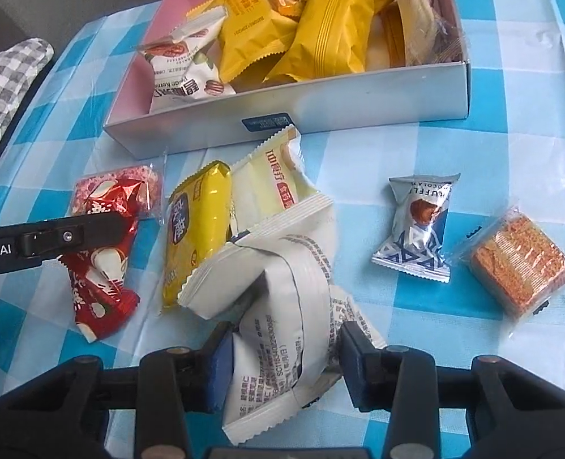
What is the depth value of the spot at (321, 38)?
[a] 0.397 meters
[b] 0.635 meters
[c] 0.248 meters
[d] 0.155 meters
c

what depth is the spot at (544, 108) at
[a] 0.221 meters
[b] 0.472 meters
a

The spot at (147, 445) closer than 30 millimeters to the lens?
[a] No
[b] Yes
a

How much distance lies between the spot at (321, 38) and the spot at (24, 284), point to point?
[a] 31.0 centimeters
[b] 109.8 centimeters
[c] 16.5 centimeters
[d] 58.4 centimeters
a

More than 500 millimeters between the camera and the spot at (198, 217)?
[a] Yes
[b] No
b

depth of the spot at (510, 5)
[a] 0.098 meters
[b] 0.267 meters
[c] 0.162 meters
b

